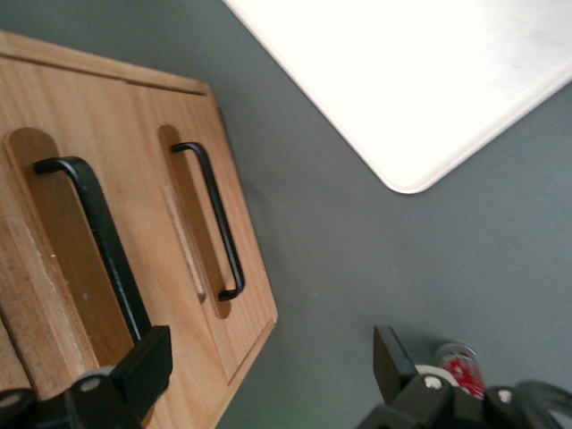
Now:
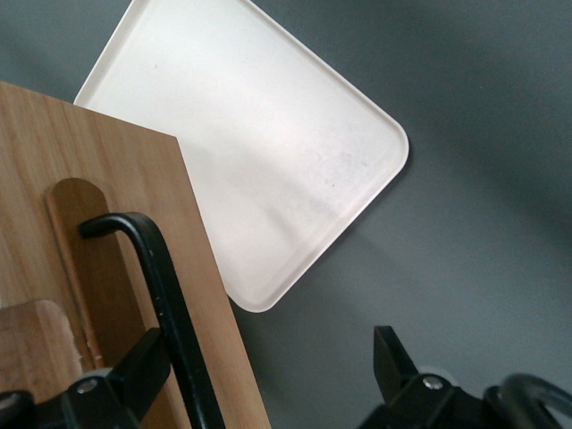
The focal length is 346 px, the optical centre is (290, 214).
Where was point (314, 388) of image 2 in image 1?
[449, 267]
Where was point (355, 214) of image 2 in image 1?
[533, 99]
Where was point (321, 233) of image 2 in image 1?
[489, 117]
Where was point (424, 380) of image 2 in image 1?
on the gripper
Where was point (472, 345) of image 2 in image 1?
out of view
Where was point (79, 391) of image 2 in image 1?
on the gripper
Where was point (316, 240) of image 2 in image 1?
[482, 125]
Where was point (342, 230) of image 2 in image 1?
[515, 115]
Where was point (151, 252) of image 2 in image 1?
moved
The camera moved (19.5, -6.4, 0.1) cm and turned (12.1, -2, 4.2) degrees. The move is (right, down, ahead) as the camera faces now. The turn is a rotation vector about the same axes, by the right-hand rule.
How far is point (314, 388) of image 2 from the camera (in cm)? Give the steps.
Match in image 1: (449, 267)
Lens distortion: small
With the camera's turn undone = (449, 267) rotated by (-12.1, 2, -4.2) degrees = (480, 334)
Shift in x = 480 − 314 = 166 px
Pixels from centre = 480 − 290 = 190 px
Depth = (focal length × move right − pixels from centre × move ahead) / shift = (346 × 19.5 − 190 × 0.1) / 166 = (6747 − 19) / 166 = 6728 / 166 = 40.5 cm
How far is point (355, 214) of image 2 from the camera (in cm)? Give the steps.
Match in image 1: (533, 99)
Lens distortion: small
With the camera's turn undone = (533, 99) rotated by (-12.1, 2, -4.2) degrees = (532, 157)
Shift in x = 532 − 355 = 177 px
Pixels from centre = 532 − 290 = 242 px
Depth = (focal length × move right − pixels from centre × move ahead) / shift = (346 × 19.5 − 242 × 0.1) / 177 = (6747 − 24.2) / 177 = 6722.8 / 177 = 38.0 cm
